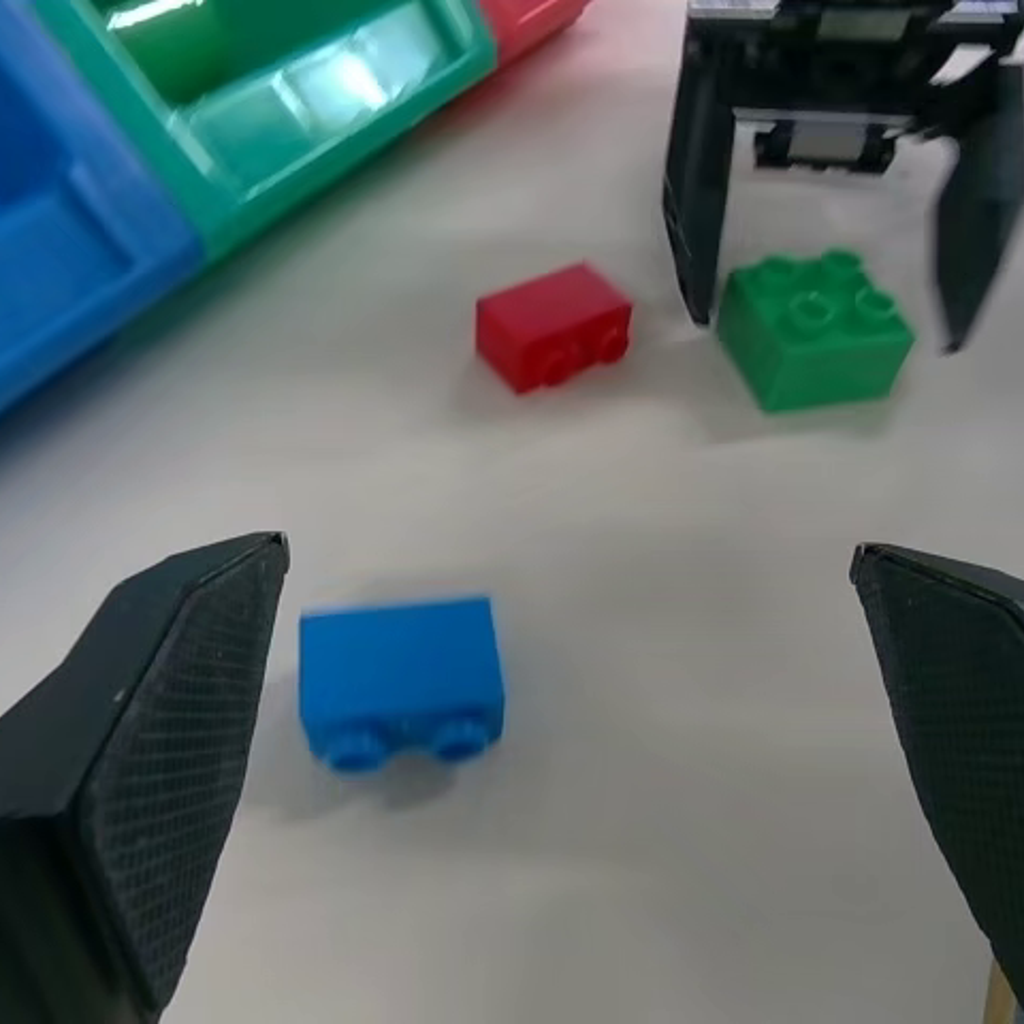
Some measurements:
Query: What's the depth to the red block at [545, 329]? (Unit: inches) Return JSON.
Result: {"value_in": 7.6}
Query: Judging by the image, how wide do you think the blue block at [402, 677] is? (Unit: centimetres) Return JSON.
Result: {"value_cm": 3.1}
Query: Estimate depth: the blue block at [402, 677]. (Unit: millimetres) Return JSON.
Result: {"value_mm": 132}
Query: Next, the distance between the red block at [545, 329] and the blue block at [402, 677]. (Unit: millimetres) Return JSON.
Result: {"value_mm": 95}
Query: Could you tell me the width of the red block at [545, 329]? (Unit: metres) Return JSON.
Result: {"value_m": 0.025}
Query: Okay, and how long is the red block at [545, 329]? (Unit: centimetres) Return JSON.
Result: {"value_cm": 3.7}
